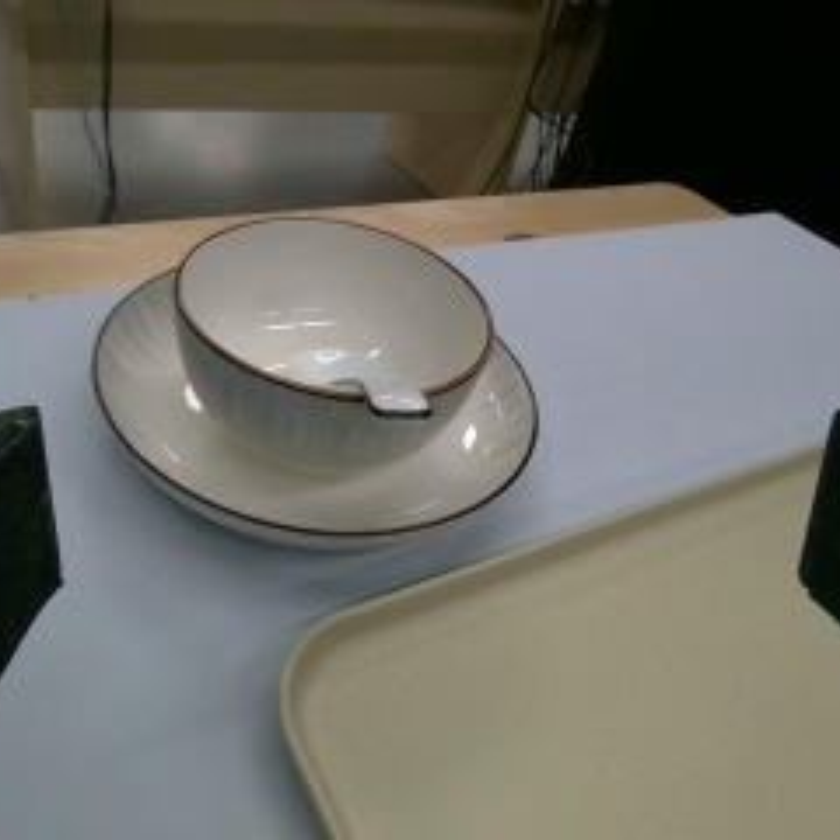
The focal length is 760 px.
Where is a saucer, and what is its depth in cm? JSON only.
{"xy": [369, 509], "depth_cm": 28.2}
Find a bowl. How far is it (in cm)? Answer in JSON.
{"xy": [337, 323], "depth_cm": 32.0}
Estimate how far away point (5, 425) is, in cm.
8.4
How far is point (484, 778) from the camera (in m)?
0.221
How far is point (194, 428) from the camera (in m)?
0.303
